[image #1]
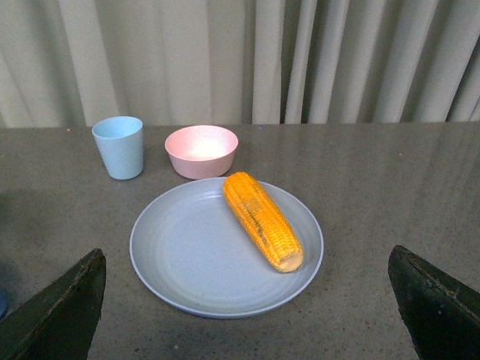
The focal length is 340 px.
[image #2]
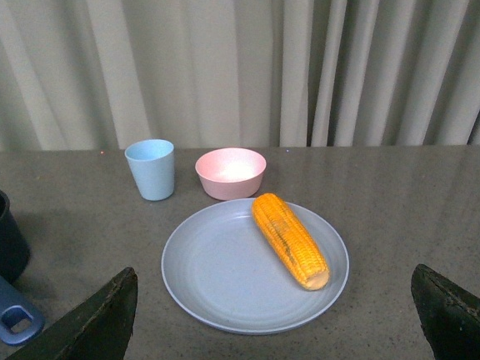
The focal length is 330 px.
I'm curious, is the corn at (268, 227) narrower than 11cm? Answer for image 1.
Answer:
yes
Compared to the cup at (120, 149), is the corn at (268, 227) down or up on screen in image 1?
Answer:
down
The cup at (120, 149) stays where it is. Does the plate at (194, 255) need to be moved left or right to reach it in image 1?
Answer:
left
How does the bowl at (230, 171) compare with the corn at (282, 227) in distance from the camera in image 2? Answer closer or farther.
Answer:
farther
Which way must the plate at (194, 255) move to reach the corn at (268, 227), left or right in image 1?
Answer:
right
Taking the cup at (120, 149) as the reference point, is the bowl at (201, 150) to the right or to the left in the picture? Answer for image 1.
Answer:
right
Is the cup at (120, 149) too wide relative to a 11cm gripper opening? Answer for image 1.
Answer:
no
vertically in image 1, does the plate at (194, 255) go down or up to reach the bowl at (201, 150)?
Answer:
up
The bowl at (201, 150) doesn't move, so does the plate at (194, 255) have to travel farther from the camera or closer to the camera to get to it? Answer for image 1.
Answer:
farther
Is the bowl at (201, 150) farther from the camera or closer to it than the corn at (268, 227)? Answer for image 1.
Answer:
farther
